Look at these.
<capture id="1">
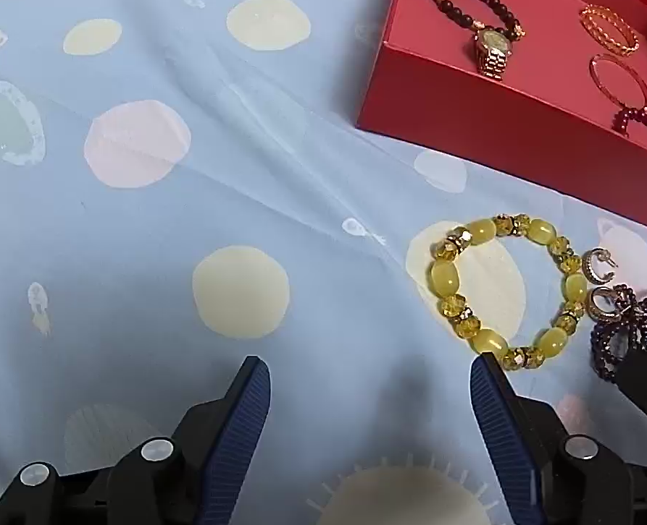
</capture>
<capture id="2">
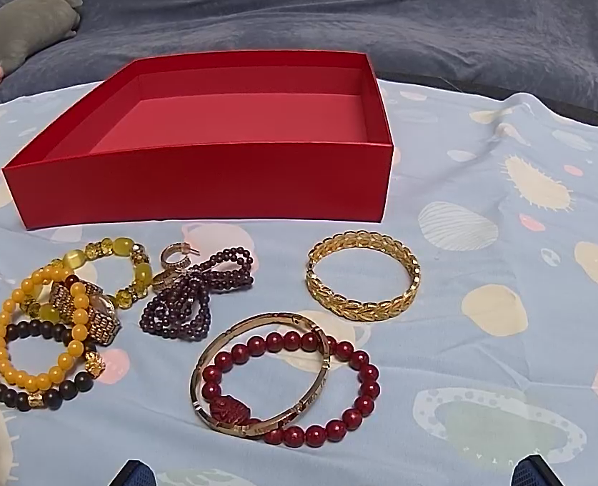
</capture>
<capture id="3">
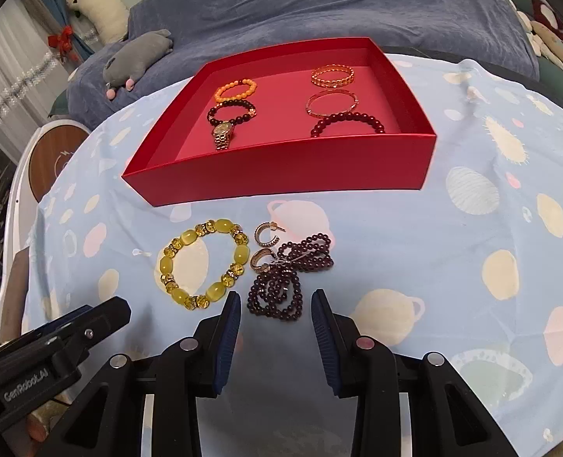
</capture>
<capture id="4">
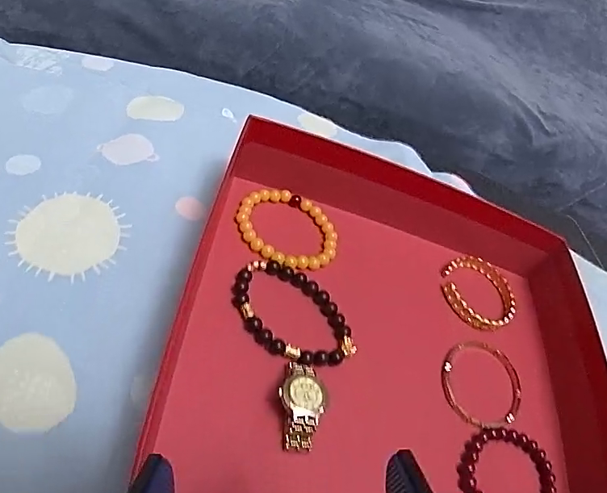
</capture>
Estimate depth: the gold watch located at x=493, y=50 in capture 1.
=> About 208 millimeters
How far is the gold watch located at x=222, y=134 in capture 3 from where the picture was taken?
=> About 221 millimeters
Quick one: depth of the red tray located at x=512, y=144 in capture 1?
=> About 174 millimeters
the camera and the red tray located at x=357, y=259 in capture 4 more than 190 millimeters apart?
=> Yes
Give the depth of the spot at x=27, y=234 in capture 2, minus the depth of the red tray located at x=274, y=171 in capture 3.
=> 99 millimeters
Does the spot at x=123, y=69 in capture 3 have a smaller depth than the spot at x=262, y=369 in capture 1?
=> No
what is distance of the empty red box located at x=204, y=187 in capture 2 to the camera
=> About 247 millimeters
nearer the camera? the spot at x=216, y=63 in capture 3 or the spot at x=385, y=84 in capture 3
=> The spot at x=385, y=84 in capture 3
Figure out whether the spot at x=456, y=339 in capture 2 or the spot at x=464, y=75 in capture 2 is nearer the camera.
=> The spot at x=456, y=339 in capture 2
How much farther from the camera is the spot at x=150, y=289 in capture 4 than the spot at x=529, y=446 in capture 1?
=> 168 millimeters
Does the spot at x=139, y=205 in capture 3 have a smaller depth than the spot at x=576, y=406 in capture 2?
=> No
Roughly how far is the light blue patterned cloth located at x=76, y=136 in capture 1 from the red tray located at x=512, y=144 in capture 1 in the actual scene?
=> About 188 millimeters
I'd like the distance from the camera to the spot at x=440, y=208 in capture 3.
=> About 141 millimeters
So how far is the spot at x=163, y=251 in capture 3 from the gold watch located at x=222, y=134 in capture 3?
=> About 125 millimeters
